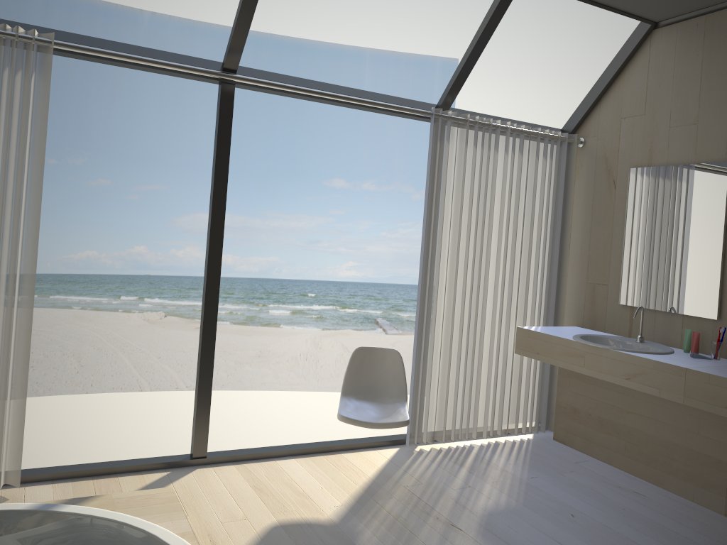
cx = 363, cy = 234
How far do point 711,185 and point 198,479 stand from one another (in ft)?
10.4

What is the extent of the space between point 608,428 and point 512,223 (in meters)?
1.41

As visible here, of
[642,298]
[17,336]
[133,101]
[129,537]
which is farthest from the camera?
[133,101]

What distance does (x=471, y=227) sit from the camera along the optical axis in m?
4.01

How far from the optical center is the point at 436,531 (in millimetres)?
2807

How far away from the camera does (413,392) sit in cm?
386

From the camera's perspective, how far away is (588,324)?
167 inches

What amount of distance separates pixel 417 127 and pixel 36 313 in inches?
348

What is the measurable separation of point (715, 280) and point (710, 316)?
0.20 m

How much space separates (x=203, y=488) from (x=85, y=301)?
10.6 metres

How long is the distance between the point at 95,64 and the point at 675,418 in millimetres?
12225

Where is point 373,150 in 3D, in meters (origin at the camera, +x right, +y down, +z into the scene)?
(0.22, -1.92, 14.32)

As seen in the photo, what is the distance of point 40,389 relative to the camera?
40.0ft

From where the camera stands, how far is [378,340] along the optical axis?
14.4m

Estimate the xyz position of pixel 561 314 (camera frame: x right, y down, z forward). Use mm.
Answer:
(1371, 554, 4358)

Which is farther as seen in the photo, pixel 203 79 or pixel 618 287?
pixel 618 287

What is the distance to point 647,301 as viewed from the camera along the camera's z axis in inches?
151

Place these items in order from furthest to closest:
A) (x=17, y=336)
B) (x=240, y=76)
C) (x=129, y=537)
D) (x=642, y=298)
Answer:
(x=642, y=298) → (x=240, y=76) → (x=17, y=336) → (x=129, y=537)

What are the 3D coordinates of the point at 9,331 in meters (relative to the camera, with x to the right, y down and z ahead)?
(-1.59, 0.43, 2.82)

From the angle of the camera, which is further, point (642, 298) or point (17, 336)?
point (642, 298)

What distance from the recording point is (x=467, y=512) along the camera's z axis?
9.95ft

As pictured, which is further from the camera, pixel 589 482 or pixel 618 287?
pixel 618 287

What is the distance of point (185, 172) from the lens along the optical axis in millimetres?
13276
